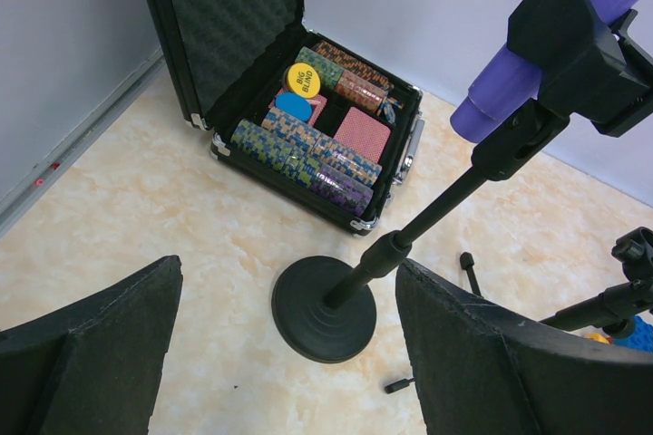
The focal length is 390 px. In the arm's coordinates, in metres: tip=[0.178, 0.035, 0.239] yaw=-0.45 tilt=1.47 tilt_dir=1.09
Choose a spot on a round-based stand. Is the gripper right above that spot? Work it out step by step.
Round-based stand: at (327, 333)
Spot straight below the gripper: (204, 385)
Gap right in the picture ≈ 0.110 m
Gap up in the picture ≈ 0.051 m
Picture right, in the arm's axes = (cos(yaw), sin(yaw)) = (cos(-0.45), sin(-0.45)) = (0.900, -0.435)
Picture up, in the arm's axes = (-sin(yaw), cos(yaw)) = (0.435, 0.900)
Move = gap right × picture right + gap up × picture up = 0.110 × (0.900, -0.435) + 0.051 × (0.435, 0.900) = (0.121, -0.002) m
Goal = tip + move = (0.178, 0.035) + (0.121, -0.002) = (0.299, 0.033) m
Distance to move = √(0.121² + (-0.002)²) = 0.121 m
Lined up (within 0.02 m)? 0.121 ≥ 0.02, so no
